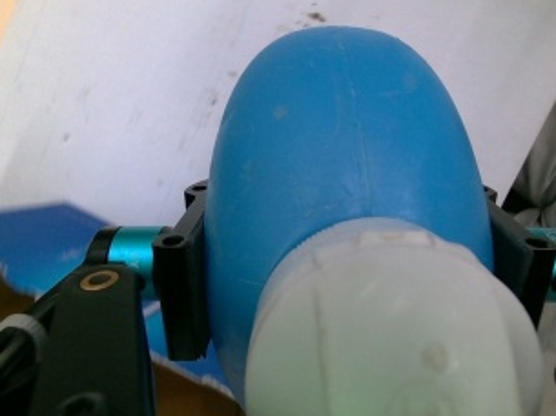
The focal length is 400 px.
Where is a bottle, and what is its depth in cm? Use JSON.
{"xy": [343, 197], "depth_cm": 8.1}
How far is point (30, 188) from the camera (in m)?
0.384
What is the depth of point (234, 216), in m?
0.088
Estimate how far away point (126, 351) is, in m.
0.062
